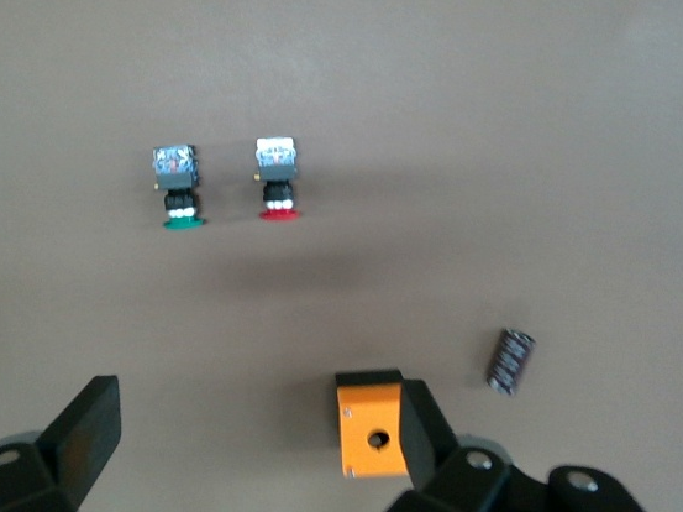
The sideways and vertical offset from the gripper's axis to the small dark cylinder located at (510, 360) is 9.2 inches right and 4.9 inches down.
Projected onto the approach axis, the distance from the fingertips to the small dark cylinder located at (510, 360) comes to 12.2 inches.
